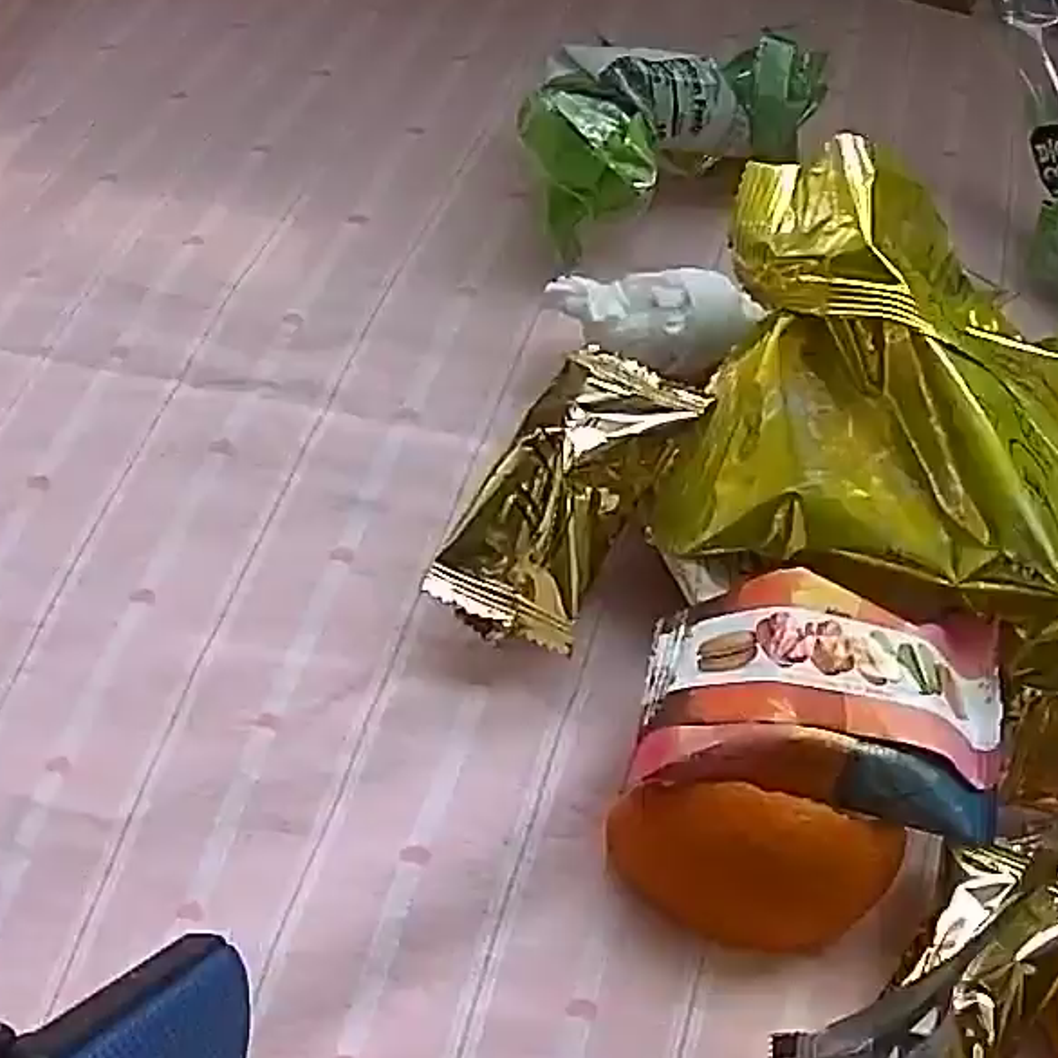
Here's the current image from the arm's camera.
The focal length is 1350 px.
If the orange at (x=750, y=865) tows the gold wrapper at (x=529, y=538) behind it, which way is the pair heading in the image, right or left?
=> Right
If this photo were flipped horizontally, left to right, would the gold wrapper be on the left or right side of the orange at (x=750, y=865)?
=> Right
